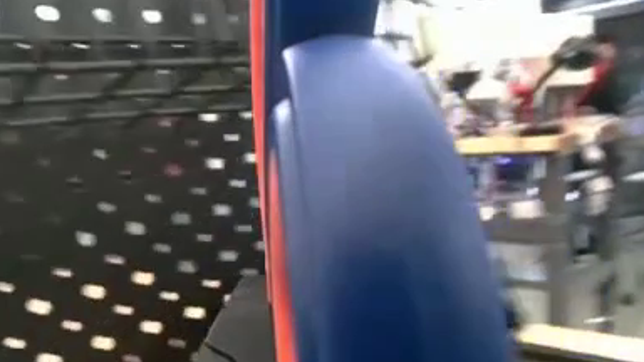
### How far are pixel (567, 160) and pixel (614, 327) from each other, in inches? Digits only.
37.8

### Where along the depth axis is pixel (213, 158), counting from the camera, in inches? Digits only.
11.5

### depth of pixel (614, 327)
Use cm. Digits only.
245.0

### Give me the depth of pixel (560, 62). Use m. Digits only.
1.921

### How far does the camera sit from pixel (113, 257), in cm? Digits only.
25.3

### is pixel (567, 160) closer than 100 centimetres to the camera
no

